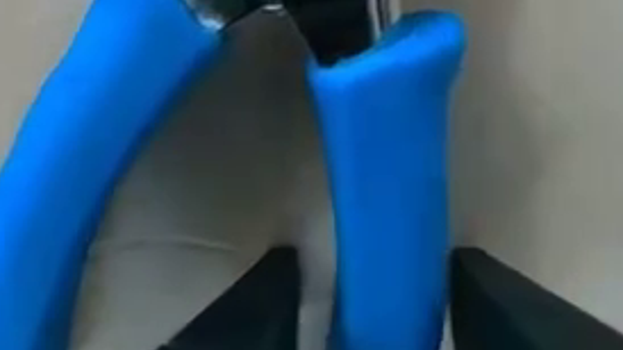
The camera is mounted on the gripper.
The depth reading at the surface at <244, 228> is 3.8 inches.
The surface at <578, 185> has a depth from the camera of 3.6 inches.
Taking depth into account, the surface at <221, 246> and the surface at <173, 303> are 0.4 inches apart.
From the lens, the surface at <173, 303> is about 4.0 inches away.
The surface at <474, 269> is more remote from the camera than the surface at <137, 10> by 0.9 inches.
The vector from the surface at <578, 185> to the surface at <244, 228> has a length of 1.7 inches.
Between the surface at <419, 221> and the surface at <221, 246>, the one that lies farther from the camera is the surface at <221, 246>.
